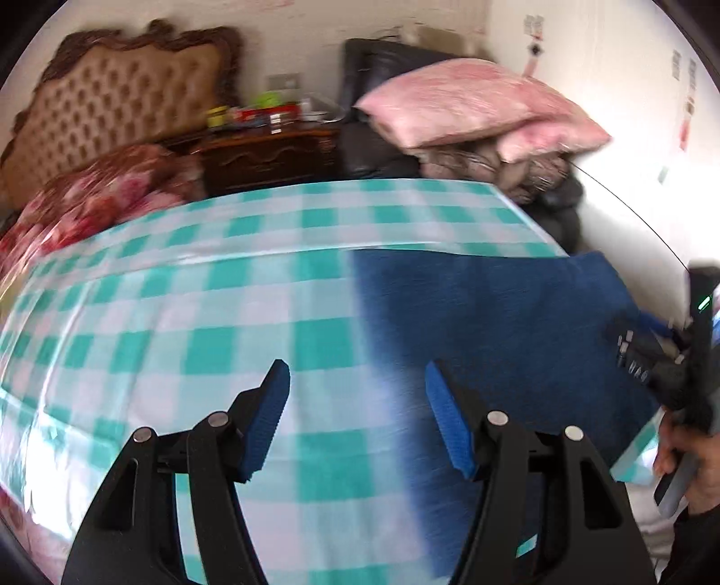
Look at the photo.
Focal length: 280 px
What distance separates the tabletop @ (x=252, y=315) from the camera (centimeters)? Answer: 26.7 cm, roughly.
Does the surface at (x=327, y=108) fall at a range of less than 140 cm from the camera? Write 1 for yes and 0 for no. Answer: 1
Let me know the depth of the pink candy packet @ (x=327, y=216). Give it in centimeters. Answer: I don't see any pink candy packet in this image.
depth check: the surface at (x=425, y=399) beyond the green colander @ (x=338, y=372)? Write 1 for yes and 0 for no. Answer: I can't spot any green colander.
